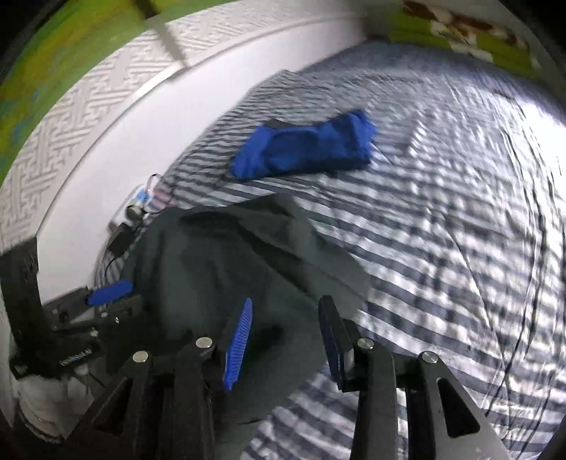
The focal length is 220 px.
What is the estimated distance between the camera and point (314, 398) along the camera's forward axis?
14.6 cm

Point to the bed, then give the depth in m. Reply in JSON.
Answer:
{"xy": [442, 212], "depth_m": 0.184}

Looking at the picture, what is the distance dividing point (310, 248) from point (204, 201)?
0.816ft

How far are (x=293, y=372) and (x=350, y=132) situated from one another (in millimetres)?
280

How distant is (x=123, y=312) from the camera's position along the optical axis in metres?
0.17

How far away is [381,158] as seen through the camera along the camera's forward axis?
0.834 ft

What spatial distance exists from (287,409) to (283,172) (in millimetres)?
291

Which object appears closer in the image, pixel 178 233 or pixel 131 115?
pixel 178 233

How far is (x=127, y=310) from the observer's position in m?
0.17

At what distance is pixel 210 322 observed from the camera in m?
0.17

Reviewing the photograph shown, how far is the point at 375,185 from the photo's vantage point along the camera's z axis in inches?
9.25

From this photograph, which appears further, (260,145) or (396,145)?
(260,145)

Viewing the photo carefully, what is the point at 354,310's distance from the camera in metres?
0.15

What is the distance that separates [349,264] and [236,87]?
68.4 centimetres

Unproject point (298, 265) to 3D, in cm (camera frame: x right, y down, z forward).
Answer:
(1.2, 1.7, 16.9)

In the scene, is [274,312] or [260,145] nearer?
[274,312]

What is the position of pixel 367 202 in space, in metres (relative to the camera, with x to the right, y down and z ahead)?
(0.093, -0.046, 0.228)

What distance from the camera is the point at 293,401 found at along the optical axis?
0.15m
